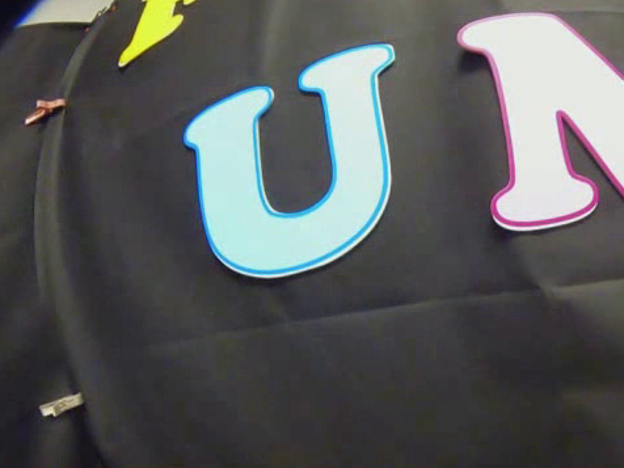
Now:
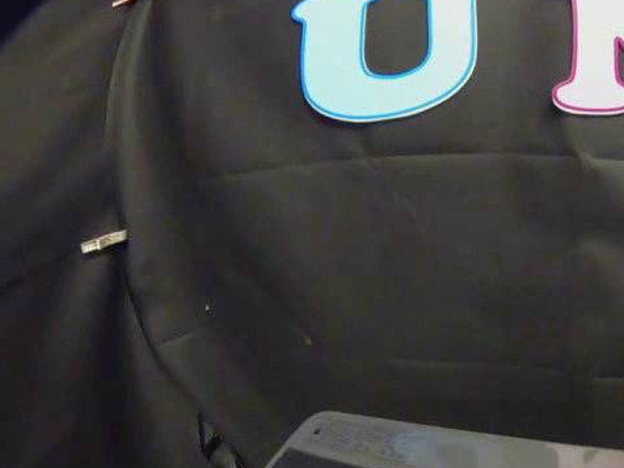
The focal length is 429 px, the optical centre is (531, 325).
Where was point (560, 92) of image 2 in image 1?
[501, 204]
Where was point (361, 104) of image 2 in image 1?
[272, 253]
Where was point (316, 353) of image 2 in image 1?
out of view
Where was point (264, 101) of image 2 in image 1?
[176, 254]
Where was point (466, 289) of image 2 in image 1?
[440, 460]
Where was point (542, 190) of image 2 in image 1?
[504, 335]
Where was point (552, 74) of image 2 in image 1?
[487, 179]
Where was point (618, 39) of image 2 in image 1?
[560, 115]
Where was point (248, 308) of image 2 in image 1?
out of view
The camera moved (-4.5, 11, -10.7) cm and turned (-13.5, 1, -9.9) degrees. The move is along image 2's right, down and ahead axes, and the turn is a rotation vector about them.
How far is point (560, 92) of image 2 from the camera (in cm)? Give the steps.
Same point in image 1: (501, 204)
Lens distortion: too large to triangulate
Estimated depth ≈ 49.8 cm
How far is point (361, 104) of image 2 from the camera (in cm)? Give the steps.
Same point in image 1: (272, 253)
Lens distortion: too large to triangulate
Estimated depth ≈ 50.0 cm
